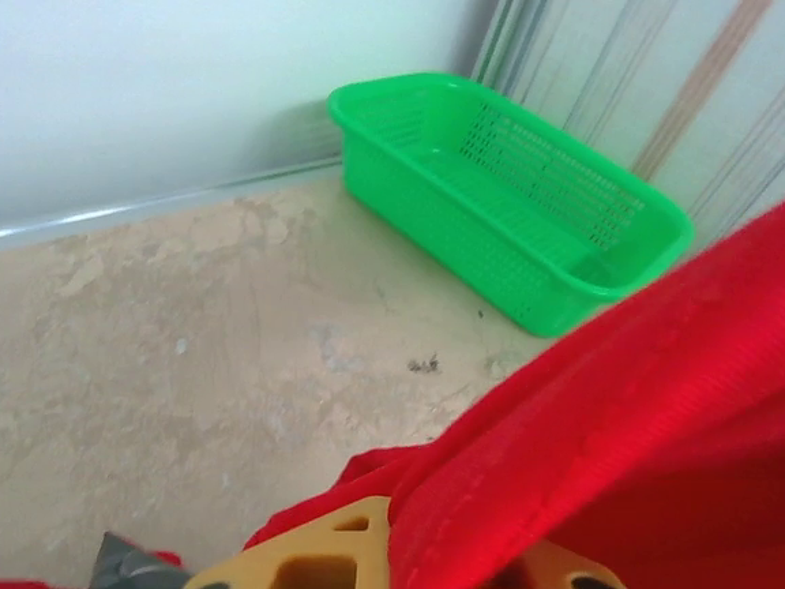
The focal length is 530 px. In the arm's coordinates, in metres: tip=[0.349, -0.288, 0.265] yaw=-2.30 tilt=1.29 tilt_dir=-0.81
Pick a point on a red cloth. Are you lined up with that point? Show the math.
Red cloth: at (533, 464)
Going straight down, the gripper lands at: (395, 517)
Error right in the picture: about 0.005 m
Error up in the picture: about -0.013 m (measured parallel to the ground, though from here the point appears above the landing spot)
Picture right, in the arm's axes = (cos(yaw), sin(yaw)) = (cos(-2.30), sin(-2.30)) = (-0.666, -0.746)
Picture up, in the arm's axes = (-sin(yaw), cos(yaw)) = (0.746, -0.666)
Move = error right * picture right + error up * picture up = 0.005 * (-0.666, -0.746) + (-0.013) * (0.746, -0.666) = (-0.013, 0.005) m
New position = tip + move = (0.349, -0.288) + (-0.013, 0.005) = (0.336, -0.283) m
Distance to move = sqrt((-0.013)^2 + 0.005^2) = 0.014 m
Lined up (within 0.02 m)? 0.014 < 0.02, so yes
